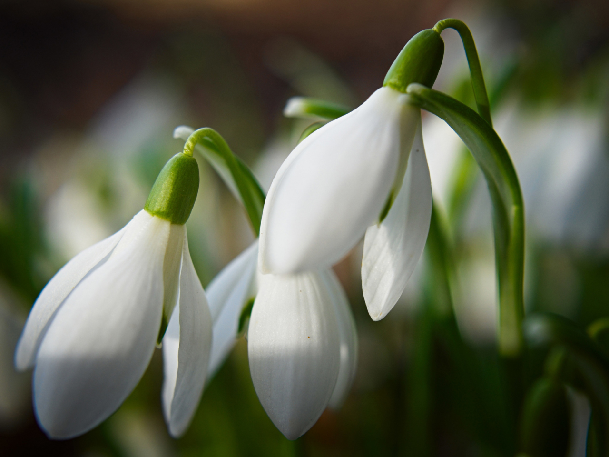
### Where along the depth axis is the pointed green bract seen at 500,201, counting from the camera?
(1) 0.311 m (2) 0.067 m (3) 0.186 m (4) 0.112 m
(2) 0.067 m

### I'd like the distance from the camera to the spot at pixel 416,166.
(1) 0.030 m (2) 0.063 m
(2) 0.063 m

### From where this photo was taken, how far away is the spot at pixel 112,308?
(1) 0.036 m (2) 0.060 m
(2) 0.060 m

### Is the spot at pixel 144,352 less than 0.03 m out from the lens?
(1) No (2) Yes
(1) No

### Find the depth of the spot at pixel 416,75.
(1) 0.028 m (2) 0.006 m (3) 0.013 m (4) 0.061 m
(4) 0.061 m

